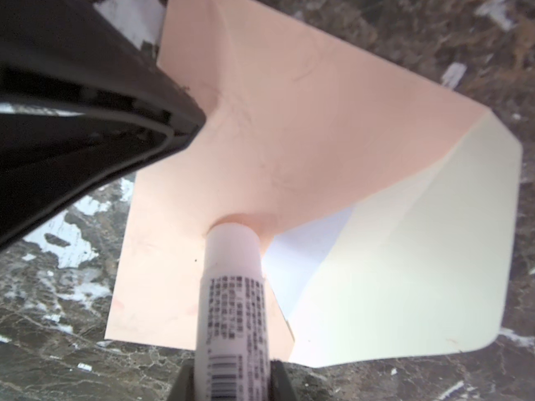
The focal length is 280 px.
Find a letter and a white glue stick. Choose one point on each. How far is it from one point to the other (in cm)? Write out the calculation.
Letter: at (306, 260), depth: about 13.0 cm
White glue stick: at (231, 286), depth: about 9.4 cm
Gap across the image: about 3.6 cm
Depth gap = 13.0 - 9.4 = 3.6 cm
Distance = sqrt(gap across the image^2 + depth gap^2) = sqrt(3.6^2 + 3.6^2) = 5.1 cm
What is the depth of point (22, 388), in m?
0.18
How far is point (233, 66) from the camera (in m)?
0.09
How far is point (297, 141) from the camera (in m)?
0.10
